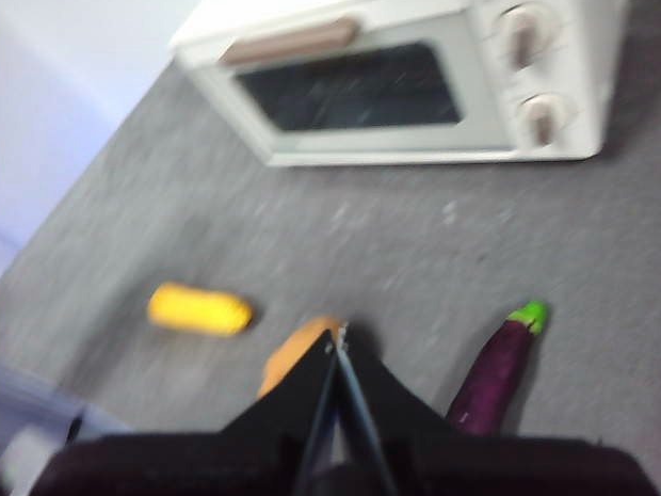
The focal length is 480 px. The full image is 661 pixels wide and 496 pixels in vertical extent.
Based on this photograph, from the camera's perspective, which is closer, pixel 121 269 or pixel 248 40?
pixel 248 40

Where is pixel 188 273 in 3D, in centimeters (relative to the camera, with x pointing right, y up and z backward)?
(-17.3, -3.1, -58.8)

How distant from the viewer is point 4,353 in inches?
26.56

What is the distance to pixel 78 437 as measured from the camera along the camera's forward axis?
0.52 meters

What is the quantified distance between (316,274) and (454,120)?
19.9 centimetres

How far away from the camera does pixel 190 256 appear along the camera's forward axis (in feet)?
1.99

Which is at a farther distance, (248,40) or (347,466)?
(248,40)

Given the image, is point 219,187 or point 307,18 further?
point 219,187

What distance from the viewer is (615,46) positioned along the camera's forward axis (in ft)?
1.35

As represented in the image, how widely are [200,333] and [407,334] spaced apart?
236 mm

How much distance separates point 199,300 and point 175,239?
171 mm

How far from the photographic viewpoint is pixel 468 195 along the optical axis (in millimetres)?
457

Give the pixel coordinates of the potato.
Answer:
(293, 353)

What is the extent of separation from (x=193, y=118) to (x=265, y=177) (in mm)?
270

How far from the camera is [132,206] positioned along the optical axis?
2.434 ft

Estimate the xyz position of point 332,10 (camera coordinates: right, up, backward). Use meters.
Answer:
(0.001, 0.174, -0.353)

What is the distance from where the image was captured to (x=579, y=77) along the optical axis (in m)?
0.33

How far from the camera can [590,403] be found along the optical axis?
31.4 centimetres
